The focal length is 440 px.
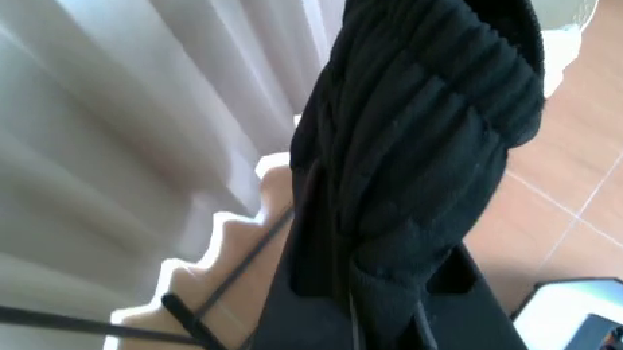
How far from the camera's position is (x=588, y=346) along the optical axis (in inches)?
32.72

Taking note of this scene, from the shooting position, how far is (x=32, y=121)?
73.4 centimetres

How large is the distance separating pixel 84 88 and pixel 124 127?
0.142 metres

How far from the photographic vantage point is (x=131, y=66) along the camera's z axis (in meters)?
0.811

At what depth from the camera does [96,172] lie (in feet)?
2.977

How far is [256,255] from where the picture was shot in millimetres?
1340

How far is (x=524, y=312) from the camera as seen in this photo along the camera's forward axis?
2.896ft

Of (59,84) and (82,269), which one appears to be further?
(82,269)

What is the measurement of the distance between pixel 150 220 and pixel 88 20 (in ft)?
1.847

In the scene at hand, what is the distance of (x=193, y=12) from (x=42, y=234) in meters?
0.531

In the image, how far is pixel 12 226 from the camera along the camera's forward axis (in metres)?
0.823

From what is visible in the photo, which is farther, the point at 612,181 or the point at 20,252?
the point at 612,181

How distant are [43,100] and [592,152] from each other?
135.6cm

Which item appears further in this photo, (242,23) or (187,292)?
(187,292)

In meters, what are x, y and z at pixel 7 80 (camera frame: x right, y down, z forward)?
(-0.446, -0.139, 0.663)

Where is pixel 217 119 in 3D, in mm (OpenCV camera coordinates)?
(-231, -138, 1101)

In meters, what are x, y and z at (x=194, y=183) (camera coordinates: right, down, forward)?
(-0.313, 0.024, 1.195)

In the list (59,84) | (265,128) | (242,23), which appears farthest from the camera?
(265,128)

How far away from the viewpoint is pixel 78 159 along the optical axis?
852 mm

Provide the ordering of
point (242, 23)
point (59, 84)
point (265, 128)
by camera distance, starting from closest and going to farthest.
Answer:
point (59, 84)
point (242, 23)
point (265, 128)

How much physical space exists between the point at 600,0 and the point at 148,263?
1682 millimetres

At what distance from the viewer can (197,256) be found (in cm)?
135.7

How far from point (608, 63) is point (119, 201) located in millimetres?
1473
